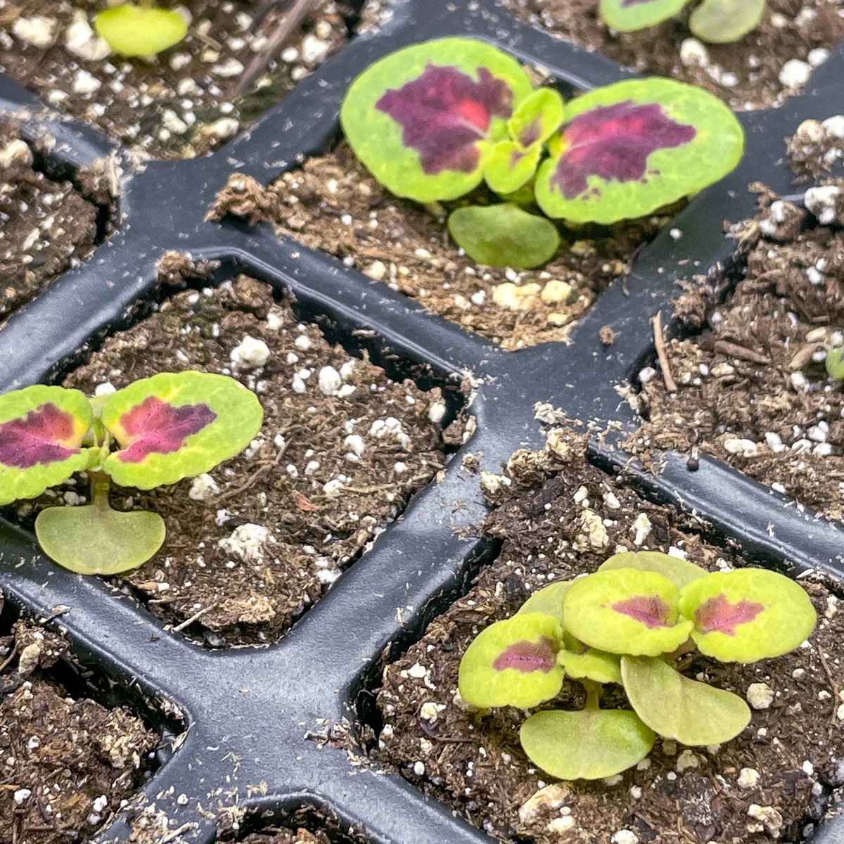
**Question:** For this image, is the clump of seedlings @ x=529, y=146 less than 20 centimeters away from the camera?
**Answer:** yes

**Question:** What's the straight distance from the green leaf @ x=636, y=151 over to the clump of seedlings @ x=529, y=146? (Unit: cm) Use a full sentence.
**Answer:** The distance of the green leaf @ x=636, y=151 from the clump of seedlings @ x=529, y=146 is about 0.8 centimeters.

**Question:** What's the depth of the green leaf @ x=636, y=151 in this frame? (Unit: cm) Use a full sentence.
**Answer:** The depth of the green leaf @ x=636, y=151 is 11.4 centimeters.

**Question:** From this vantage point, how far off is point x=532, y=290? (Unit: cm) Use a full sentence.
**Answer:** In this image, the depth of point x=532, y=290 is roughly 11.7 centimeters.

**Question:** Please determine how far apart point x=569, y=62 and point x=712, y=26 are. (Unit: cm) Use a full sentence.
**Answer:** The distance from point x=569, y=62 to point x=712, y=26 is 1.3 centimeters.

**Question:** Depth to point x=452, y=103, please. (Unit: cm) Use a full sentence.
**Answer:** The camera is separated from point x=452, y=103 by 11.9 centimeters.

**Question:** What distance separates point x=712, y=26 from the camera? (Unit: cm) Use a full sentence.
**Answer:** Point x=712, y=26 sits 12.7 centimeters from the camera.

